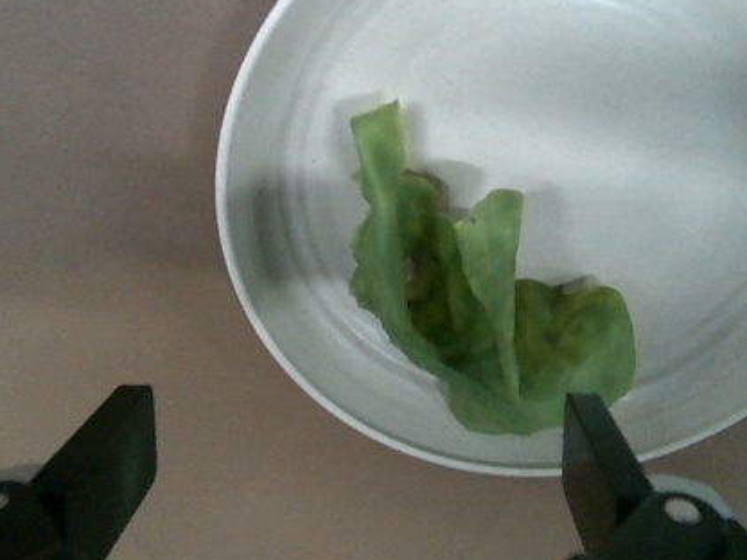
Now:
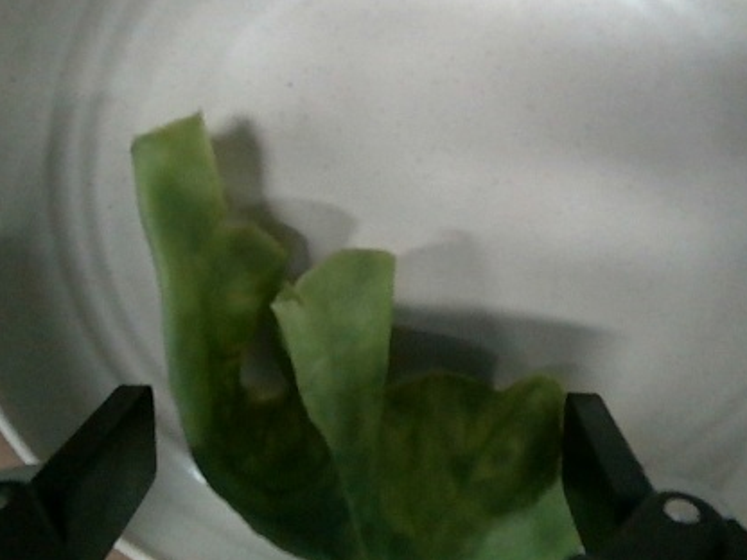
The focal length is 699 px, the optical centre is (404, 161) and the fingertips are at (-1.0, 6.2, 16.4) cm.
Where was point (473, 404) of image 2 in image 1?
[555, 300]
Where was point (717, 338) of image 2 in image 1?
[715, 260]
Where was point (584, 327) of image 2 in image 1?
[629, 251]
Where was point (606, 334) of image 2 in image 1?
[643, 256]
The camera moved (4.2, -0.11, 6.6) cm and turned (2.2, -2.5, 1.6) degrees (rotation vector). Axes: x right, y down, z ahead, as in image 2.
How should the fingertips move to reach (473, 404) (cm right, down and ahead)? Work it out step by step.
In image 1: (555, 300)
Lens distortion: small
Without the rotation = (555, 300) rotated by (-2.2, 2.5, -1.6) degrees = (593, 325)
Parallax in x = 593 − 473 = 120 px
Pixels from centre = 593 − 404 = 189 px
Depth = (focal length × move right − pixels from centre × move ahead) / parallax = (699 × 4.2 − 189 × 6.6) / 120 = (2935.8 − 1247.4) / 120 = 1688.4 / 120 = 14.1 cm
Right of the camera = (x − centre x) × depth / focal length = (473 − 404) × 14.1 / 699 = 1.4 cm
Down from the camera = (y − centre y) × depth / focal length = (404 − 161) × 14.1 / 699 = 4.9 cm
From the fingertips = (right, down, depth) − fingertips = (1.4, 4.9, 14.1) − (-1.0, 6.2, 16.4) = (2.4, -1.3, -2.3) cm
Between the fingers? maybe
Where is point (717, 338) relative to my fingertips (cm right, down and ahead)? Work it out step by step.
In image 1: (715, 260)
Lens distortion: small
Without the rotation = (715, 260) rotated by (-2.2, 2.5, -1.6) degrees = (757, 280)
Parallax in y = 280 − 338 = -58 px
Pixels from centre = 280 − 161 = 119 px
Depth = (focal length × move down − pixels from centre × move ahead) / parallax = (699 × (-0.11) − 119 × 6.6) / (-58) = (-76.89 − 785.4) / (-58) = -862.29 / (-58) = 14.9 cm
Right of the camera = (x − centre x) × depth / focal length = (717 − 404) × 14.9 / 699 = 6.7 cm
Down from the camera = (y − centre y) × depth / focal length = (338 − 161) × 14.9 / 699 = 3.8 cm
From the fingertips = (right, down, depth) − fingertips = (6.7, 3.8, 14.9) − (-1.0, 6.2, 16.4) = (7.7, -2.4, -1.5) cm
Between the fingers? no
